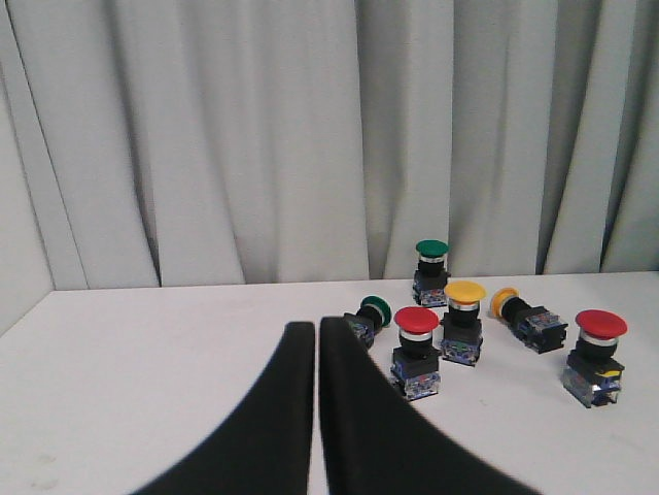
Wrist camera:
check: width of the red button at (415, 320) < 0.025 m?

No.

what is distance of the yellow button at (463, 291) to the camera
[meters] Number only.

0.478

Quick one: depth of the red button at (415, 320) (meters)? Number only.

0.435

